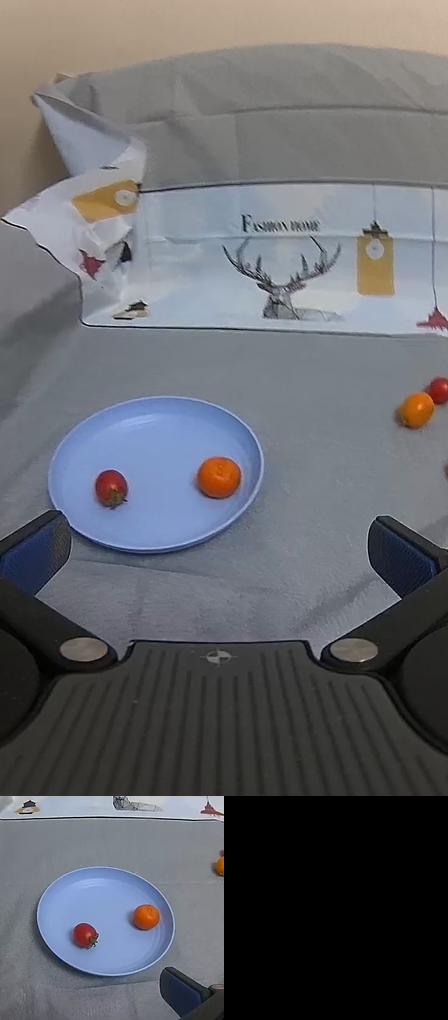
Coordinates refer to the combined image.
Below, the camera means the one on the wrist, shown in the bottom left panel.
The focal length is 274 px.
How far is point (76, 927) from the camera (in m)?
0.36
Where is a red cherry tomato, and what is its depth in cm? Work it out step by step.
Position in the image: (85, 935)
Opposite edges: (72, 935), (98, 935)
Size in the image = 98 − 72 = 26 px
Actual size ≈ 3.4 cm
Distance from the camera = focal length × actual size ÷ size in the image = 274 × 3.4 ÷ 26 = 35.8 cm
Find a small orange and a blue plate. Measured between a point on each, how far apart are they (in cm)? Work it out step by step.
Small orange: pixel (146, 916), depth ≈ 37.5 cm
Blue plate: pixel (66, 893), depth ≈ 42.2 cm
Difference across the image ≈ 11.8 cm
Depth difference = 42.2 − 37.5 = 4.7 cm
Total distance = √(difference across the image² + depth difference²) = √(11.8² + 4.7²) = 12.7 cm
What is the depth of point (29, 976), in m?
0.33
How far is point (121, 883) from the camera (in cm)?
43.7
